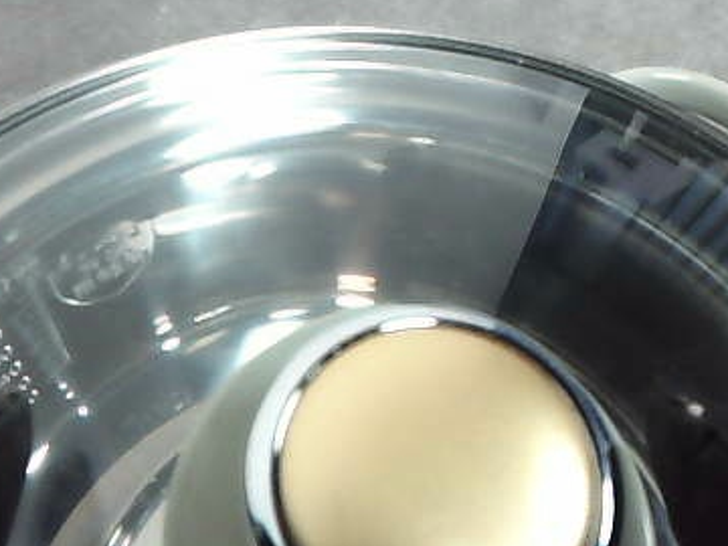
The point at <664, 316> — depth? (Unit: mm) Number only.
218
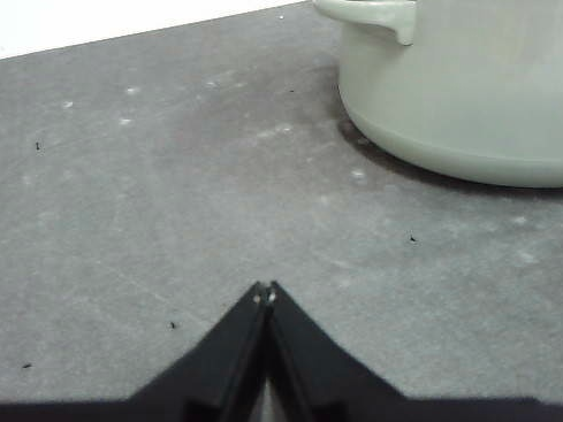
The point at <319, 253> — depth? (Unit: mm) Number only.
306
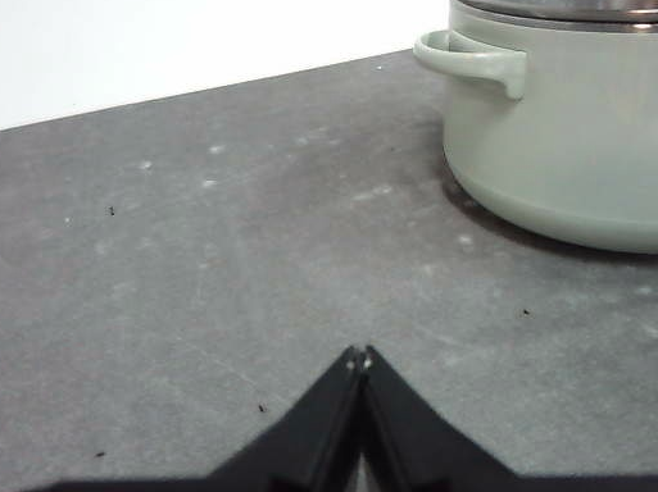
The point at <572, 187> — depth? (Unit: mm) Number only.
301
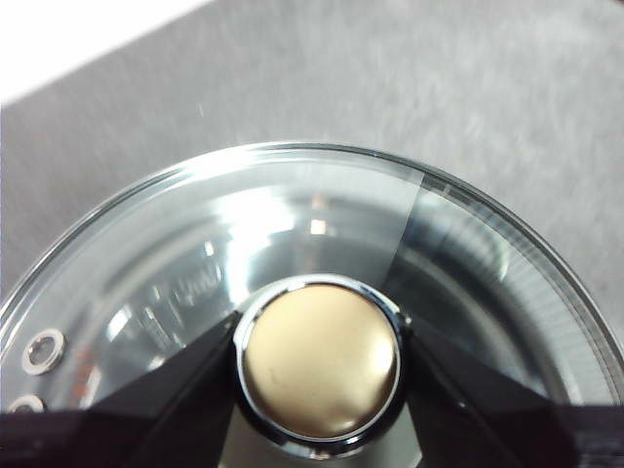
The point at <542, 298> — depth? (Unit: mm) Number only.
183
